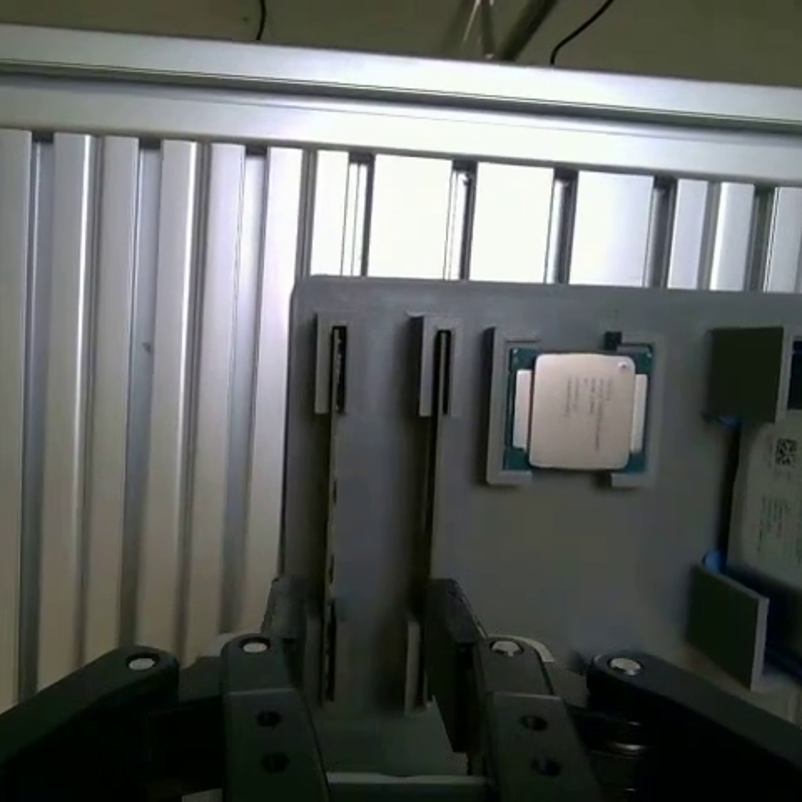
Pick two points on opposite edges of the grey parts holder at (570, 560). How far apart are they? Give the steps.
Actual span ≈ 17.1 cm
Opposite edges: (286, 495), (722, 510)
Apparent span = √((722 - 286)² + (510 - 495)²) = 436 px
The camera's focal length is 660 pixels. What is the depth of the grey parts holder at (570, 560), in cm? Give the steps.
Distance = focal length · actual span / apparent span = 660 · 17.1 / 436 = 25.9 cm
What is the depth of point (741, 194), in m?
0.255
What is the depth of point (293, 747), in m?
0.077
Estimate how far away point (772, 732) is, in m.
0.082
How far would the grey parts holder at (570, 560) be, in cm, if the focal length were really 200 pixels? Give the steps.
Distance = focal length · actual span / apparent span = 200 · 17.1 / 436 = 7.8 cm
